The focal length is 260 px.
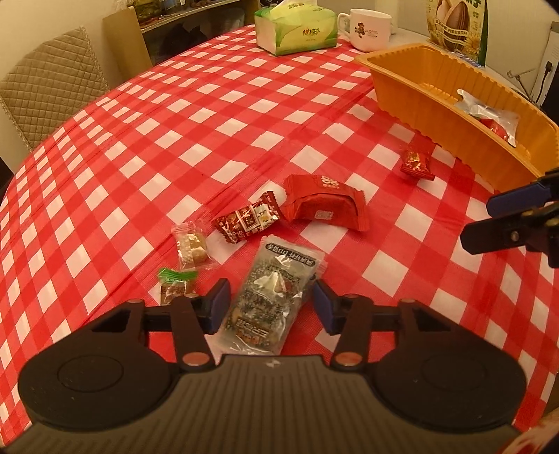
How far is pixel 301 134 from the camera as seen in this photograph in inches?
10.21

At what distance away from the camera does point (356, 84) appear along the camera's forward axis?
323 millimetres

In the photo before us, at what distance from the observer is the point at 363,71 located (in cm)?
35.2

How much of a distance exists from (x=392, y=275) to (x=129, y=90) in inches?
20.27

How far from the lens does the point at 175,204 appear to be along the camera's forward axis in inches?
8.80

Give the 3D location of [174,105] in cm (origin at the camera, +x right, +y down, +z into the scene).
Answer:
(-14.1, -16.6, 33.1)

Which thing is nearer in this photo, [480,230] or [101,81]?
[480,230]

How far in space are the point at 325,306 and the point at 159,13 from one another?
1.226 m

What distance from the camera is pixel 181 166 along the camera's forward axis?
9.94 inches

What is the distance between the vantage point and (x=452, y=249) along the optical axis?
0.175m

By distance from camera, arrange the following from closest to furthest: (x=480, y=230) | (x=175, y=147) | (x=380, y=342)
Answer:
(x=480, y=230)
(x=380, y=342)
(x=175, y=147)

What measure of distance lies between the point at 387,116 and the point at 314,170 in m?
0.138

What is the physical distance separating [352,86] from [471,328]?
32.7 centimetres

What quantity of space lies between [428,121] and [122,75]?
4.342ft

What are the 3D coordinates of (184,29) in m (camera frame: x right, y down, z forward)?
(-0.442, -0.959, 0.988)

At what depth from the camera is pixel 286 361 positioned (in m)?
0.060

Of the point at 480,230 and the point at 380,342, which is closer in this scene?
the point at 480,230

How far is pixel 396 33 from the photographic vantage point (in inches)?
20.74

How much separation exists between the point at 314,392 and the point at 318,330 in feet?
0.372

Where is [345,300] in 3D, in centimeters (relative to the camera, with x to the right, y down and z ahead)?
(3.0, 3.3, 10.2)

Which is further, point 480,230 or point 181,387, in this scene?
point 480,230

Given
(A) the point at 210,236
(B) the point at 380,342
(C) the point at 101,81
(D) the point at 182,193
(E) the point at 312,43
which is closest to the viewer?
(B) the point at 380,342

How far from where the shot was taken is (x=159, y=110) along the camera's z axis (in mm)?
330
